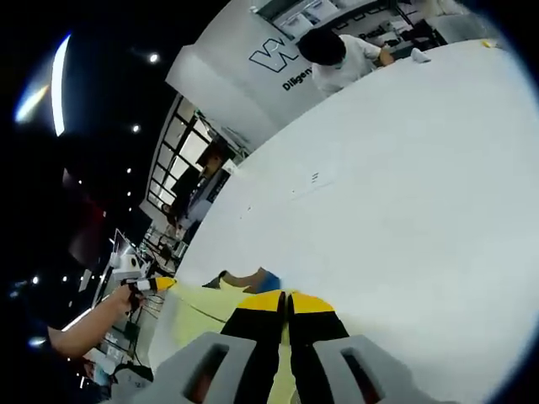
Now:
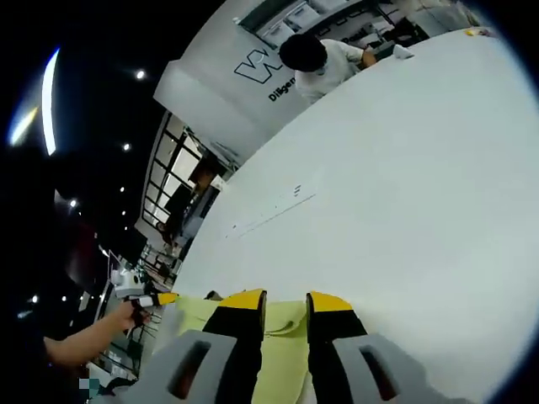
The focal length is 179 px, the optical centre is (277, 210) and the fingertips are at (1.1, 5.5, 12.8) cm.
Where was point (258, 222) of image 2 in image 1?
[271, 206]
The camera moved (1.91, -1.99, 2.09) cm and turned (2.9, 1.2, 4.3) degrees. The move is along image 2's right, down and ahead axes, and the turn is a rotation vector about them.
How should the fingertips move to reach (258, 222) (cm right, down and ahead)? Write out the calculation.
Match in image 1: (271, 206)
Lens distortion: small
With the camera's turn undone = (271, 206) rotated by (-2.9, -1.2, -4.3) degrees = (267, 216)
Shift in x = 267 − 258 = 9 px, too small to triangulate
Depth by eye ≈ 38.8 cm
Right of the camera = (x − centre x) × depth ÷ focal length = (258 − 277) × 38.8 ÷ 179 = -4.1 cm
Down from the camera = (y − centre y) × depth ÷ focal length = (222 − 210) × 38.8 ÷ 179 = 2.6 cm
From the fingertips = (right, down, depth) − fingertips = (-4.1, 2.6, 38.8) − (1.1, 5.5, 12.8) = (-5.2, -2.9, 26.0) cm
Between the fingers? no
